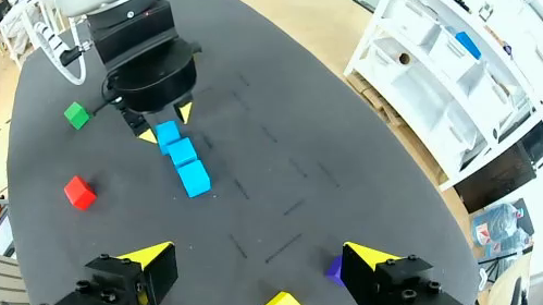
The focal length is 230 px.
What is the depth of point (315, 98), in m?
0.387
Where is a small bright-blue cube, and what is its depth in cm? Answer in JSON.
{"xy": [193, 173], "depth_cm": 26.0}
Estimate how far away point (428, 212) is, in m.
0.321
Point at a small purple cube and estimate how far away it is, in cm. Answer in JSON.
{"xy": [333, 273], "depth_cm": 24.1}
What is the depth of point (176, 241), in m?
0.248
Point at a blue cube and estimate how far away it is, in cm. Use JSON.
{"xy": [181, 150], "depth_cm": 27.1}
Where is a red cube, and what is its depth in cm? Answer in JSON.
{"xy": [79, 194], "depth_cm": 21.7}
